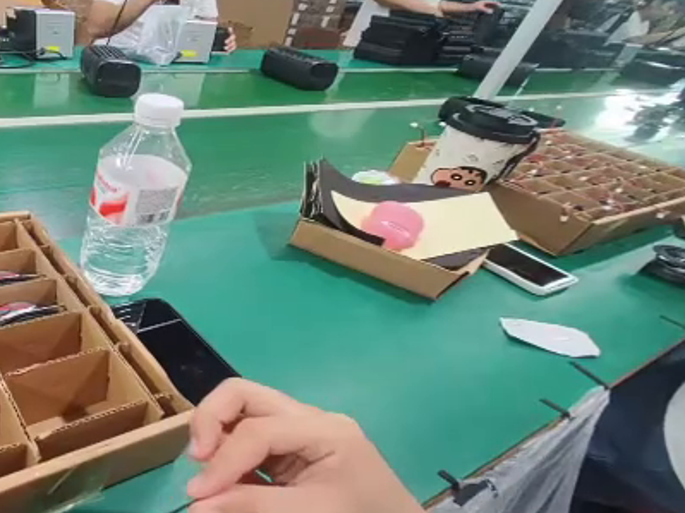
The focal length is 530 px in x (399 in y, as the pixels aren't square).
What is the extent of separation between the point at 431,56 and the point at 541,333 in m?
1.909

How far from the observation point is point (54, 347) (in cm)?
32.9

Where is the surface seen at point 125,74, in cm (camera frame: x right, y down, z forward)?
(-41.5, -49.1, 98.9)

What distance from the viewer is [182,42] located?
1.376 meters

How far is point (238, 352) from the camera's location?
1.383 feet

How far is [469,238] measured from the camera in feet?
2.138

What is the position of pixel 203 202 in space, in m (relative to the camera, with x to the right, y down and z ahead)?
(-0.172, -0.093, 0.681)

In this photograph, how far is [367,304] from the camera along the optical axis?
0.560 m

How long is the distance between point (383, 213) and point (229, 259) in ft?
0.616

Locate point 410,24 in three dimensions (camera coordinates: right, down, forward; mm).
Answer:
(223, -1100, 2088)

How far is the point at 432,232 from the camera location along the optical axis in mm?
648

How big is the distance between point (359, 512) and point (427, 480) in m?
0.195

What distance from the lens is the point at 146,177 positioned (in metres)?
0.356

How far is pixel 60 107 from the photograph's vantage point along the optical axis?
1.206m

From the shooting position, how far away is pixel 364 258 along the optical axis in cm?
58.3
